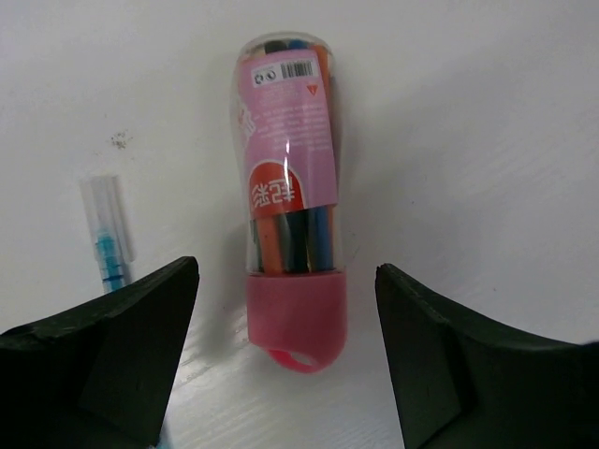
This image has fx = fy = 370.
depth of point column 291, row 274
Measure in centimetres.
Around 14.2 cm.
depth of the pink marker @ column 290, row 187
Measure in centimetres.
Around 14.2 cm.
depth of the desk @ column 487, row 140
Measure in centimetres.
Around 18.2 cm.
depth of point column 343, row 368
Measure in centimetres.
Around 17.4 cm.
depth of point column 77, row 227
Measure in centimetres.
Around 18.1 cm.
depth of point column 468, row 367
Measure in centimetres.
Around 6.8 cm.
